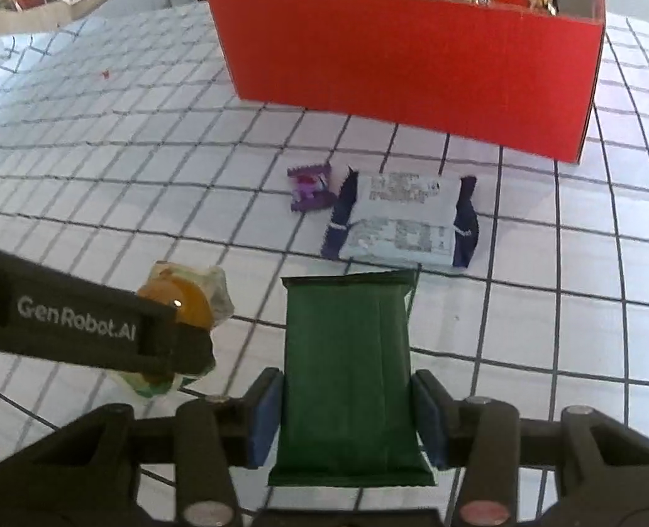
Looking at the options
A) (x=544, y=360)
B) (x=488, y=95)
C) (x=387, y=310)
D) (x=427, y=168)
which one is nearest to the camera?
(x=387, y=310)

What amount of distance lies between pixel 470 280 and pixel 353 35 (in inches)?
6.72

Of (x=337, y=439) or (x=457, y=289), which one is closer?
(x=337, y=439)

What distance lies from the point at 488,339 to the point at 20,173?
1.446ft

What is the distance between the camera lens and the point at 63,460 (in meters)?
0.07

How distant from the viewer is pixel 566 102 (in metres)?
0.24

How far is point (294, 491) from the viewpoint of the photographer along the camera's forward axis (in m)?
0.18

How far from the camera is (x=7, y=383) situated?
0.784 feet

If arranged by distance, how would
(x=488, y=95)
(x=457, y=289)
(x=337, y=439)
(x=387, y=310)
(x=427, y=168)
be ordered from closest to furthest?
(x=337, y=439) < (x=387, y=310) < (x=457, y=289) < (x=488, y=95) < (x=427, y=168)

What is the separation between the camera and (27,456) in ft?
0.21

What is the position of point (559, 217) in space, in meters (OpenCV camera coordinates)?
(0.137, -0.027, 0.250)

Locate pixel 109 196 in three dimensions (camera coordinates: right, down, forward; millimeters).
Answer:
(-166, -52, 332)

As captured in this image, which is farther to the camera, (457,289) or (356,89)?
(356,89)

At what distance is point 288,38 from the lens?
30.1cm

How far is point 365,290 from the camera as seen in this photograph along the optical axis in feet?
0.53

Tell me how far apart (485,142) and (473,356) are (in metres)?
0.16

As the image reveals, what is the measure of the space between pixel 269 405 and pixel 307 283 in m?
0.06

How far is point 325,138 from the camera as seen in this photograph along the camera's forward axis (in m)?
0.33

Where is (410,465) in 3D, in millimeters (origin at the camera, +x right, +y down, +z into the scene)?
(24, 58, 125)

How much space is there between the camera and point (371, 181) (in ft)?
0.86

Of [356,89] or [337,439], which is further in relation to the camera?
[356,89]

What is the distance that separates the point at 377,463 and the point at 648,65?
44.7 cm

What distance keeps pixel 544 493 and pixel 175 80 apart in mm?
461
